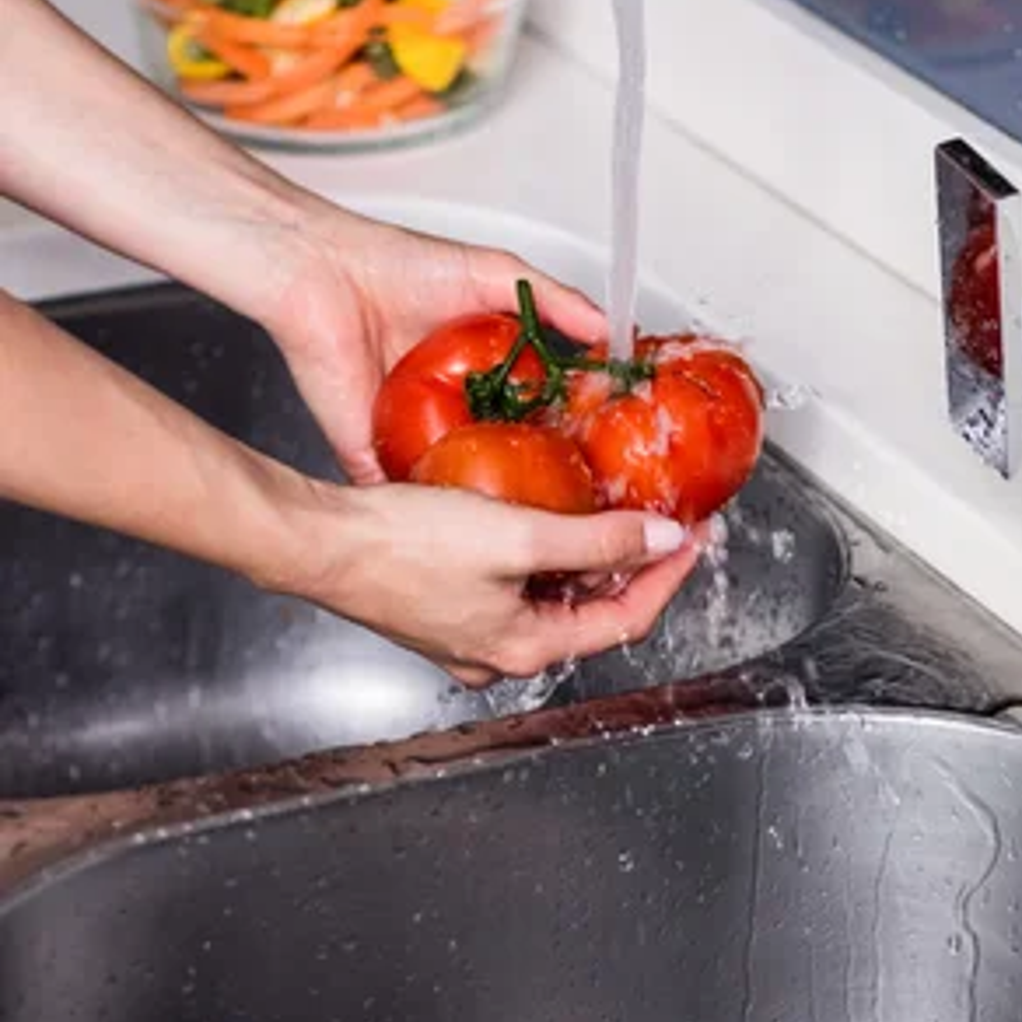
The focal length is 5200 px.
Q: Would you say the red tomato located at (673, 428) is wider than 0.39 feet? Answer yes or no.
A: No.
